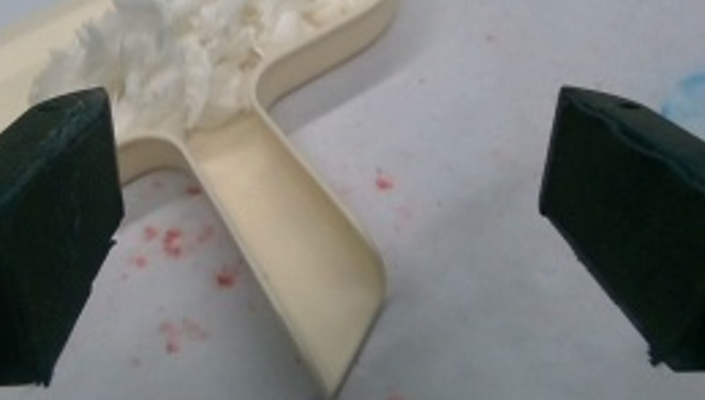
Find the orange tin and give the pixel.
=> not found
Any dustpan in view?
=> yep
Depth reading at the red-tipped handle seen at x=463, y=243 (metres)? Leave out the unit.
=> can't see any red-tipped handle
